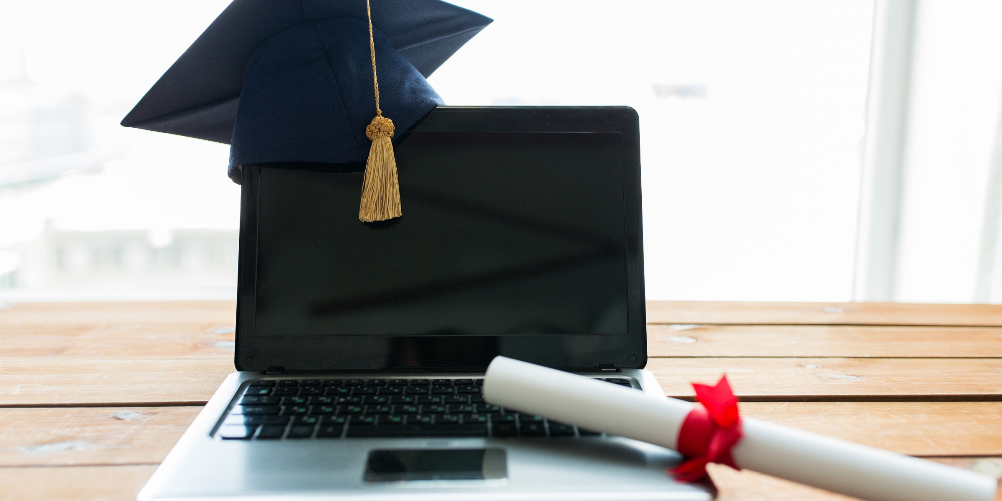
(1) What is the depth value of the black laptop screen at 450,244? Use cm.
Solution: 64.1 centimetres
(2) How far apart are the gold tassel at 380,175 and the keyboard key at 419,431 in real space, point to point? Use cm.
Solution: 23.7 centimetres
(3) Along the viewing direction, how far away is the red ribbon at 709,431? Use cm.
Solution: 44.1 centimetres
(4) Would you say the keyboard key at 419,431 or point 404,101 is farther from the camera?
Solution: point 404,101
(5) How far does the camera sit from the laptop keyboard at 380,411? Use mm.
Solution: 532 millimetres
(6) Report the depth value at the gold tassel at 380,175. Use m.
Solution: 0.613 metres
